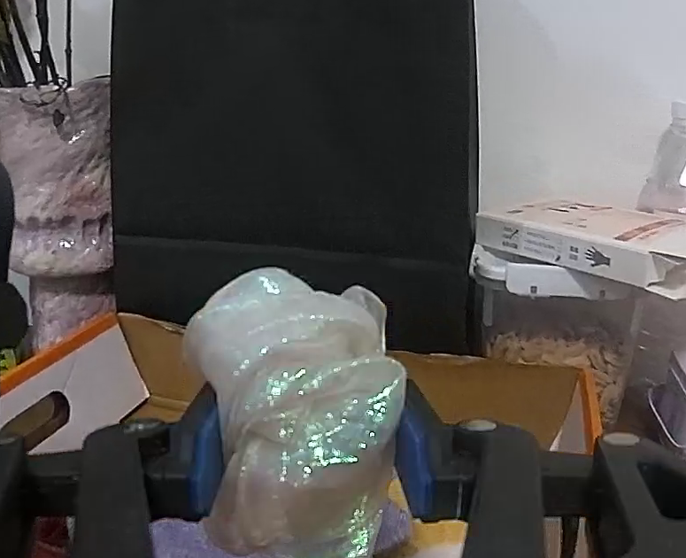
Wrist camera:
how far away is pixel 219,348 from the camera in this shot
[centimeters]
Depth: 13.1 cm.
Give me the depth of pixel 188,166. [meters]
The depth is 0.421 m.
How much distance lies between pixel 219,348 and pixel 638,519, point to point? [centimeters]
Roughly 8.8 cm in a straight line.
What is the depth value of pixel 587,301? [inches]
Looks like 15.1 in.
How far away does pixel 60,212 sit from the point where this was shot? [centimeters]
I'd estimate 44.5 cm.
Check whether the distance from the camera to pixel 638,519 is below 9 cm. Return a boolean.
true
